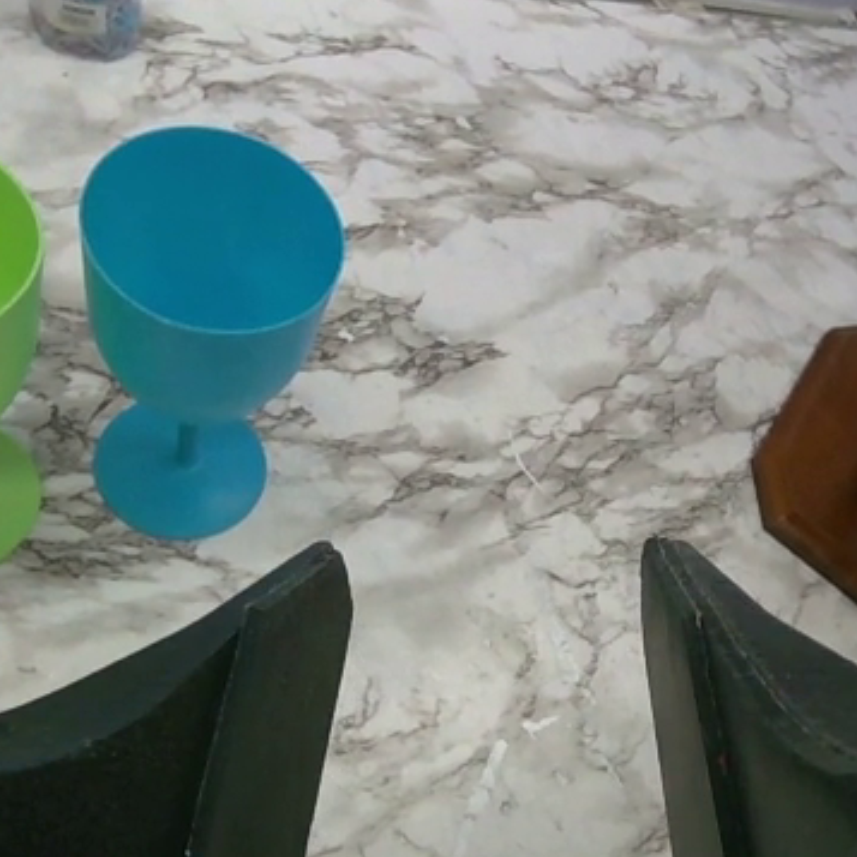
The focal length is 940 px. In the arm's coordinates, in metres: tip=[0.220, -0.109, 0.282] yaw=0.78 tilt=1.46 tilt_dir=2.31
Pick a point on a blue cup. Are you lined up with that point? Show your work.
Blue cup: at (212, 238)
Going straight down, the gripper lands at: (254, 851)
Offset right in the picture ~ -0.062 m
Offset up in the picture ~ 0.188 m
Picture right, in the arm's axes = (cos(yaw), sin(yaw)) = (cos(0.78), sin(0.78)) = (0.711, 0.703)
Picture up, in the arm's axes = (-sin(yaw), cos(yaw)) = (-0.703, 0.711)
Move = offset right * picture right + offset up * picture up = -0.062 * (0.711, 0.703) + 0.188 * (-0.703, 0.711) = (-0.176, 0.090) m
Goal = tip + move = (0.220, -0.109) + (-0.176, 0.090) = (0.044, -0.019) m
Length of the move = sqrt((-0.176)**2 + 0.090**2) = 0.198 m
Lined up (within 0.02 m)? 0.198 >= 0.02, so no
